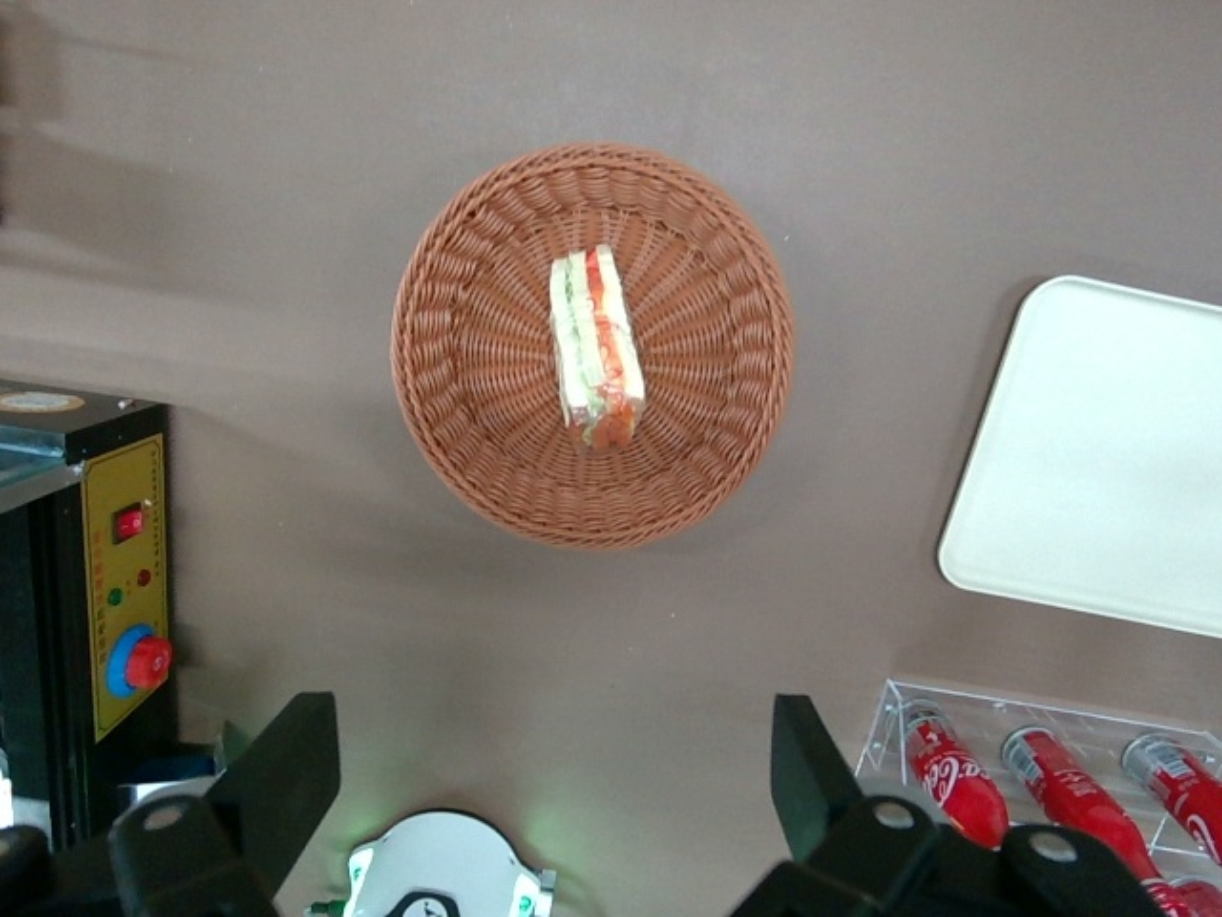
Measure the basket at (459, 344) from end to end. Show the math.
Physical size: about 29.1 cm
Edge pixels: (390, 346), (793, 346)
Apparent size = 793 - 390 = 403 px
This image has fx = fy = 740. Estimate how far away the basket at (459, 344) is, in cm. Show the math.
Depth = focal length * physical size / apparent size = 740 * 29.1 / 403 = 53.4 cm
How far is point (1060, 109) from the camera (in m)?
0.539
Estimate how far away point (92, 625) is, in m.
0.542
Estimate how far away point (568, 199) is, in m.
0.541
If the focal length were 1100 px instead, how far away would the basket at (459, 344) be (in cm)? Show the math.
Depth = focal length * physical size / apparent size = 1100 * 29.1 / 403 = 79.4 cm
